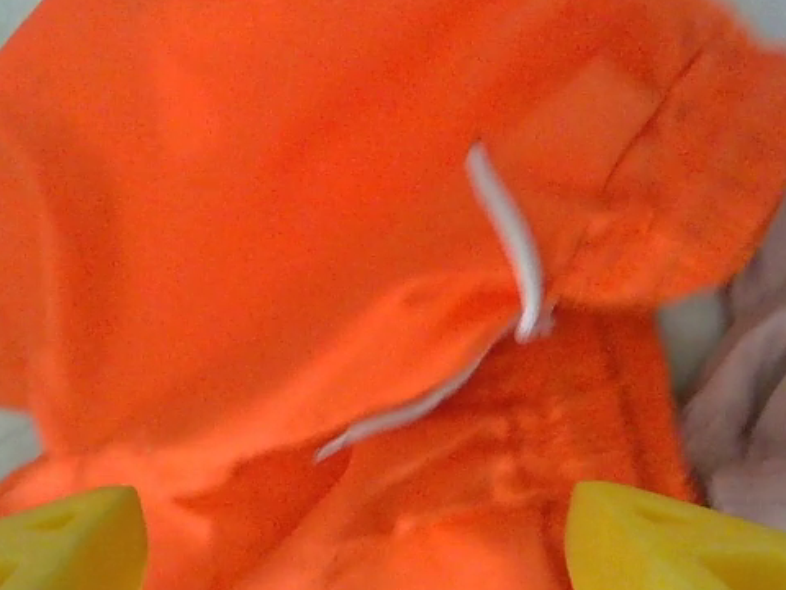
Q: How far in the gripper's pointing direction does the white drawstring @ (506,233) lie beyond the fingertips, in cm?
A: 10.8 cm
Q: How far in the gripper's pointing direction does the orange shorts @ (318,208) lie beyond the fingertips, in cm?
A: 21.2 cm
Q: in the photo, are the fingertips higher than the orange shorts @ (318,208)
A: no
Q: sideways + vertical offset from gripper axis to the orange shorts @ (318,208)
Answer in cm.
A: 1.4 cm to the left, then 3.1 cm down
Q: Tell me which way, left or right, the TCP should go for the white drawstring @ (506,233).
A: right
